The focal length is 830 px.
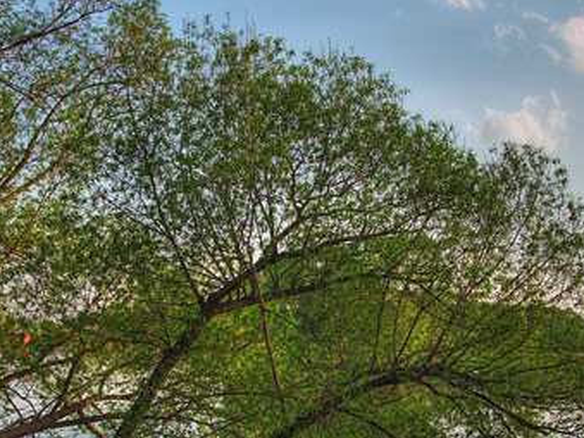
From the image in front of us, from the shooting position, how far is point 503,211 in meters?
11.4

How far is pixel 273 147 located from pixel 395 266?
2.28 m

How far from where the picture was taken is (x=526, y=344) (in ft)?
36.7

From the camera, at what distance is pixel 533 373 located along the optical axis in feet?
36.9

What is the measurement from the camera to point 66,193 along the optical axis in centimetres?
1176

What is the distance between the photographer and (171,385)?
452 inches

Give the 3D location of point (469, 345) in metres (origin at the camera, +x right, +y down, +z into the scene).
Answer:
(2.43, 1.73, 11.15)

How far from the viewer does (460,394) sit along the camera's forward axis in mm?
11316

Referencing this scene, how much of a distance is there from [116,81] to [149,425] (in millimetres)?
4894

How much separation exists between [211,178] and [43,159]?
9.73 feet

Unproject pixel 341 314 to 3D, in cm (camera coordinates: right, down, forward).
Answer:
(73, 140, 1198)

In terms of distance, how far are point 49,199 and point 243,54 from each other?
3.66m

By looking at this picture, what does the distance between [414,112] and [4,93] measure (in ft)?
18.7

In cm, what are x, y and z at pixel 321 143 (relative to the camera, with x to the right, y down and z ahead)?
(40, -98, 1117)

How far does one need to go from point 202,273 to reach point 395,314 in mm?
2919

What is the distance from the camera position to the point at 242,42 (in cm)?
1140

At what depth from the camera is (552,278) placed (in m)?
11.5

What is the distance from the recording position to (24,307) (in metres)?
12.4
